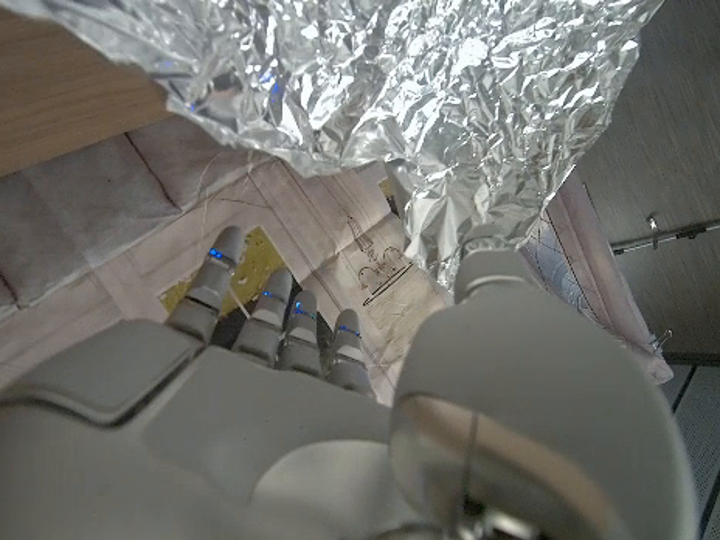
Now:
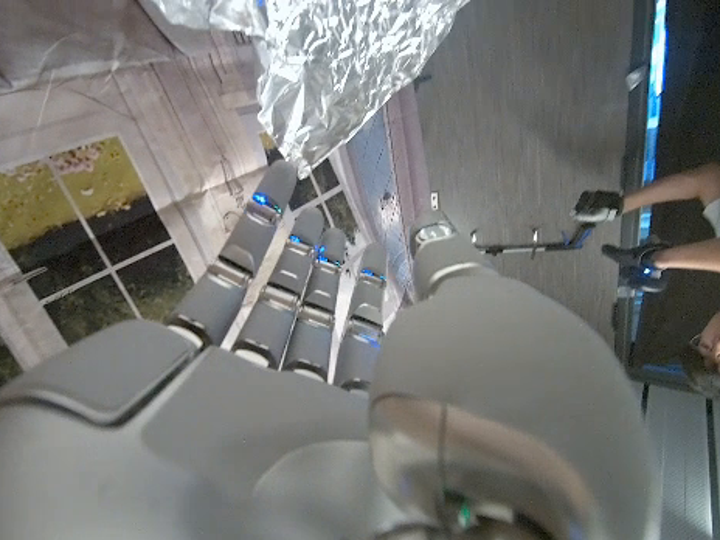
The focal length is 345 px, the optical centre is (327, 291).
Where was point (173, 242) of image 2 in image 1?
[318, 310]
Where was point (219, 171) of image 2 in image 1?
[348, 231]
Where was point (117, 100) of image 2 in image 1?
[255, 195]
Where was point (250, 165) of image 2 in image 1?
[375, 217]
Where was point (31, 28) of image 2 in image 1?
[190, 161]
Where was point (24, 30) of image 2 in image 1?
[185, 164]
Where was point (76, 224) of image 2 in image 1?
[237, 310]
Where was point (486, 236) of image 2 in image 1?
[673, 217]
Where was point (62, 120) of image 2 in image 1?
[218, 226]
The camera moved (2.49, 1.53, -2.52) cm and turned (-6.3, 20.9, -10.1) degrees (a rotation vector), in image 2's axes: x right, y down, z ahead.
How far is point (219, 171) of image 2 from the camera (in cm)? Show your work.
Same point in image 1: (348, 231)
Lens distortion: small, but non-square pixels can throw off triangulation
Depth by eye ≈ 47.0 cm
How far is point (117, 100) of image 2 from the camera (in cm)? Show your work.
Same point in image 1: (255, 195)
Lens distortion: small, but non-square pixels can throw off triangulation
Depth by eye ≈ 39.9 cm
